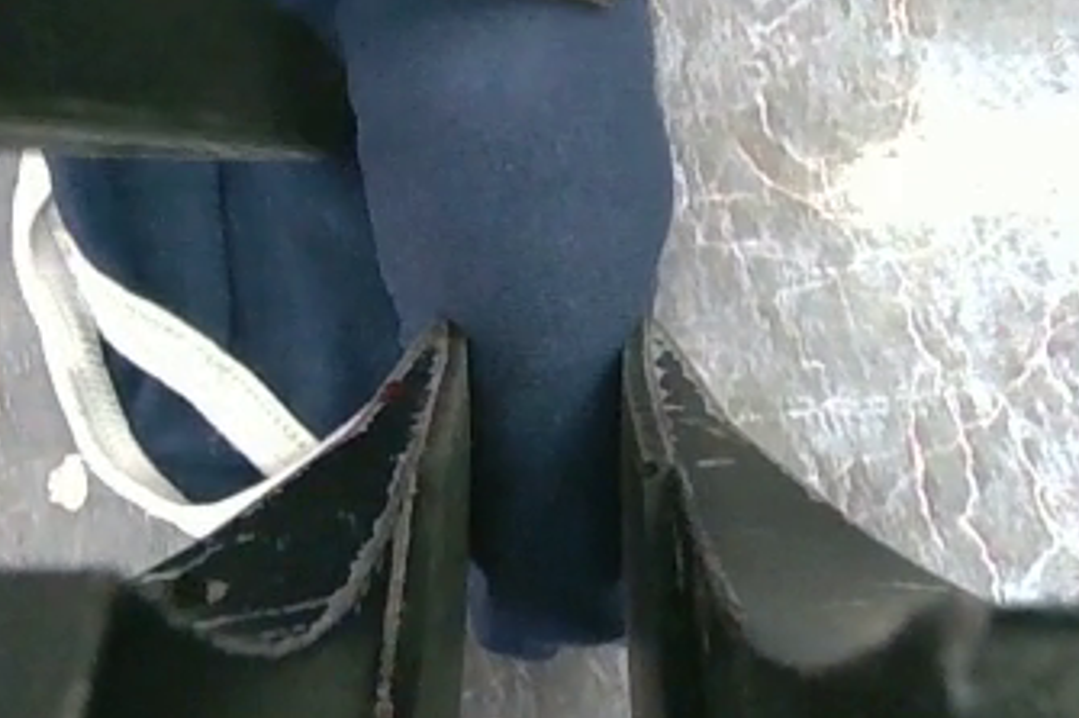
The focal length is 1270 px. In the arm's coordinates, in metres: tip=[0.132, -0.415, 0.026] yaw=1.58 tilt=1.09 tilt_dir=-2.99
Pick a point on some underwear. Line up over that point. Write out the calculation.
Underwear: pixel (516, 127)
Going straight down, the gripper lands at: (545, 334)
Offset right in the image ≈ 0.003 m
Offset up in the image ≈ 0.020 m
Image right, in the arm's axes = (cos(yaw), sin(yaw)) = (cos(1.58), sin(1.58)) = (-0.009, 1.000)
Image up, in the arm's axes = (-sin(yaw), cos(yaw)) = (-1.000, -0.009)
Move = offset right × image right + offset up × image up = 0.003 × (-0.009, 1.000) + 0.020 × (-1.000, -0.009) = (-0.020, 0.003) m
New position = tip + move = (0.132, -0.415) + (-0.020, 0.003) = (0.112, -0.412) m
Distance to move = √((-0.020)² + 0.003²) = 0.02022 m
Lined up before the move (within 0.02 m)? 0.02022 ≥ 0.02, so no
